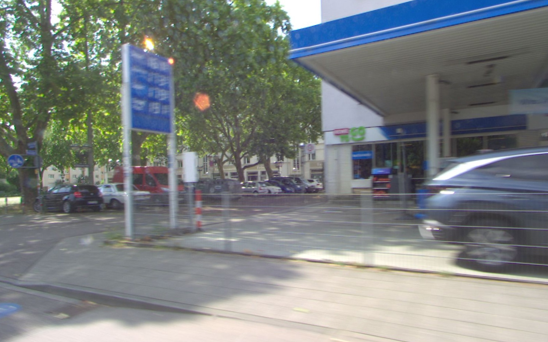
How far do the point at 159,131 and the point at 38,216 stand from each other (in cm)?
1044

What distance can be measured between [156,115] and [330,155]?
1316 centimetres

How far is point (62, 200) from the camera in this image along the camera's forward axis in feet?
63.0

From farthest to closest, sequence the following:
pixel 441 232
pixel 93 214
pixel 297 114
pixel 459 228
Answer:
pixel 297 114, pixel 93 214, pixel 441 232, pixel 459 228

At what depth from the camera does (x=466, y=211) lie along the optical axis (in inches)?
196

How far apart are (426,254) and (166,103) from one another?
6.84 metres

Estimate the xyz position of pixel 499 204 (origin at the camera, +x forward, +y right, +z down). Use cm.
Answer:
(482, 299, 43)

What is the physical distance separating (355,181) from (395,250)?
43.3 feet

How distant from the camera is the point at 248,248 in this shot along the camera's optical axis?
692 centimetres

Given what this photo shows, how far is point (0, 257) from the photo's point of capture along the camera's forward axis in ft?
24.2

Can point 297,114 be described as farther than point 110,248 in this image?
Yes

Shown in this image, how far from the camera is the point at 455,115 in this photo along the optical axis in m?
17.4

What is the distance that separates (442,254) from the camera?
20.1 ft

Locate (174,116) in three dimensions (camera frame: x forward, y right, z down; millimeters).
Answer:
(9533, -2624, -1383)

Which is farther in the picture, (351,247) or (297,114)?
(297,114)

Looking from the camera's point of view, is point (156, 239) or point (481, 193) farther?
point (156, 239)

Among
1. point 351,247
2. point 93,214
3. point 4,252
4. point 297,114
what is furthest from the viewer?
point 297,114

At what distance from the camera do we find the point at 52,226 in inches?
475

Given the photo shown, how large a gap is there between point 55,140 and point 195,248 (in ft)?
222

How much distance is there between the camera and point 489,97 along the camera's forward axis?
14889 mm

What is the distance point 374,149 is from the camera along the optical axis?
63.4ft

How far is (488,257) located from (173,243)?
227 inches

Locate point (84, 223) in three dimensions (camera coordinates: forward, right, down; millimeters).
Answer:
(12741, -6794, 1824)
